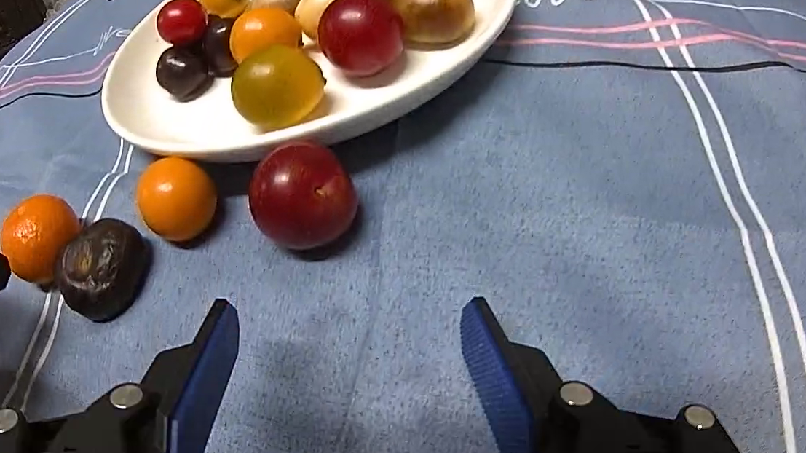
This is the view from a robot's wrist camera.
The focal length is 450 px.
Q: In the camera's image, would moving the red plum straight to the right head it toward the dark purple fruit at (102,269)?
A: no
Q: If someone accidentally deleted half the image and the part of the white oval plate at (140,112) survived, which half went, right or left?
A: right
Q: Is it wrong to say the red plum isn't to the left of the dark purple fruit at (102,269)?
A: no
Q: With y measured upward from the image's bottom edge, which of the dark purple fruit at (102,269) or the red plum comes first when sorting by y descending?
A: the red plum
